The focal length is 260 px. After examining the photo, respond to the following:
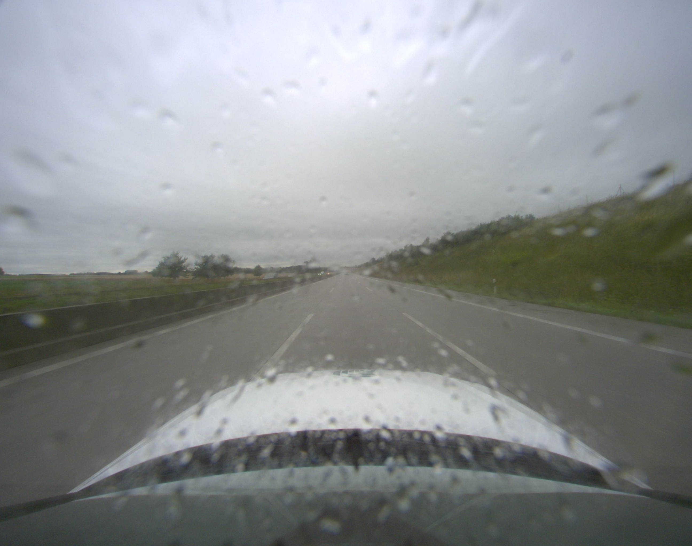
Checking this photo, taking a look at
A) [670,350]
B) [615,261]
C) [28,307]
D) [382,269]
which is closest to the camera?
[670,350]

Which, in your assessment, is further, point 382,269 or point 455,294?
point 382,269

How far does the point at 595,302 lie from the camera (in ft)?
35.3

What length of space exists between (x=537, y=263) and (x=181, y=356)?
82.3ft

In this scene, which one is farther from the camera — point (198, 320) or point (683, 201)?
point (683, 201)

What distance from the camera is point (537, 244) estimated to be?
89.3 feet

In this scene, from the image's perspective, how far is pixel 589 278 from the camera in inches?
582

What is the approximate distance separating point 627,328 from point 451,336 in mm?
4805

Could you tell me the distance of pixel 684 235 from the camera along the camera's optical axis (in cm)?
1407

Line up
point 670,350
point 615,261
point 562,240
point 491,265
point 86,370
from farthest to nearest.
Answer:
point 491,265, point 562,240, point 615,261, point 670,350, point 86,370

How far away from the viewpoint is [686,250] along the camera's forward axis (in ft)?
39.2

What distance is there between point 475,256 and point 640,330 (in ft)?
111

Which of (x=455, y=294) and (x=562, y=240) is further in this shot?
(x=562, y=240)

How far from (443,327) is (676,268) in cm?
1222

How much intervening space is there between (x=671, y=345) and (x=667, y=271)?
9.83 meters

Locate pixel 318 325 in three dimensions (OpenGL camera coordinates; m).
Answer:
(-0.94, -1.57, -7.57)

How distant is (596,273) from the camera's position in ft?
49.9

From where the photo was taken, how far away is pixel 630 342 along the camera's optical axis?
5.42 m

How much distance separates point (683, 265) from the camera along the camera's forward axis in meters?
11.1

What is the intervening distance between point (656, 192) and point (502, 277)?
15.2 m

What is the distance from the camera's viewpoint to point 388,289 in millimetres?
23997

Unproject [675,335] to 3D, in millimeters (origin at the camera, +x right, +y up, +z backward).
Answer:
(7513, -1455, -5988)

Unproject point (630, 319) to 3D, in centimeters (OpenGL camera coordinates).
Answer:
(857, -144, -794)
